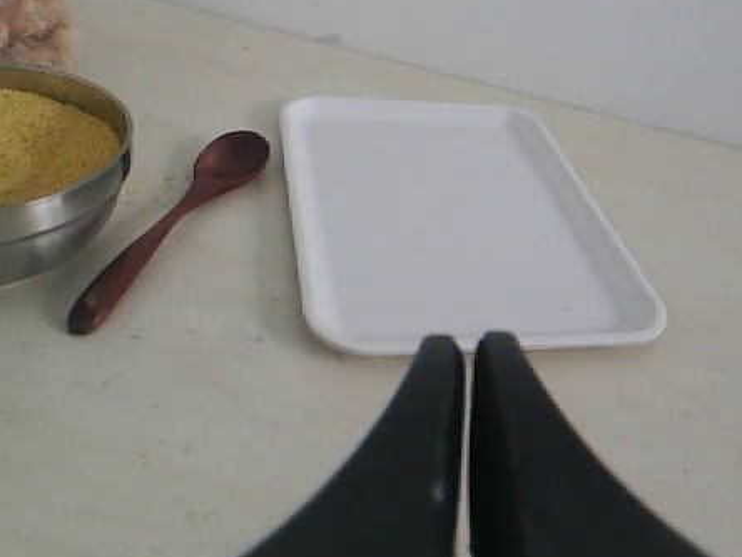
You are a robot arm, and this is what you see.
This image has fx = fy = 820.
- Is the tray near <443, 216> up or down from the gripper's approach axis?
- down
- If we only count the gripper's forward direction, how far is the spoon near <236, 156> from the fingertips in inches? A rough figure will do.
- about 15 in
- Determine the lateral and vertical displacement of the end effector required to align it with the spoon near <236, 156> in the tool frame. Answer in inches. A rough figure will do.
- left: 6 in / down: 4 in
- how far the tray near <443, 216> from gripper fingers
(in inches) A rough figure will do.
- about 15 in
